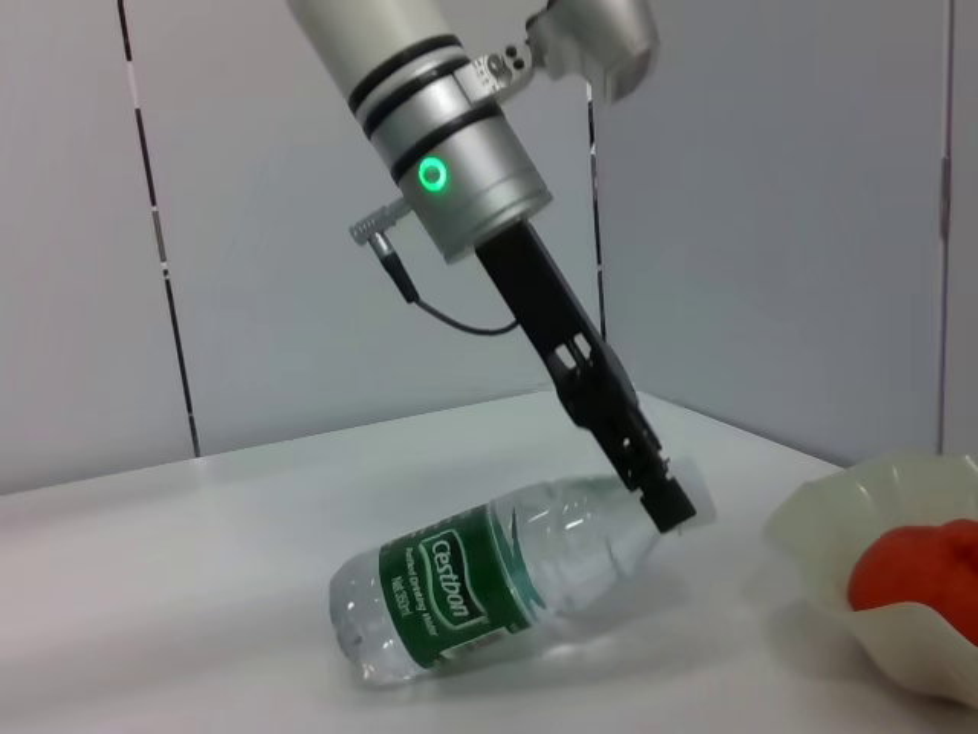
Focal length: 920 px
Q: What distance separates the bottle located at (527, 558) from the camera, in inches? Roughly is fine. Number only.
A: 16
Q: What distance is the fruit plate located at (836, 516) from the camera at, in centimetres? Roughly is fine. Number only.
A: 45
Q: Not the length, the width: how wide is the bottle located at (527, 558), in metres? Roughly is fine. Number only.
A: 0.06
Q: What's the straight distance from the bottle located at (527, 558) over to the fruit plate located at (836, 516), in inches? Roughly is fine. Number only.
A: 6
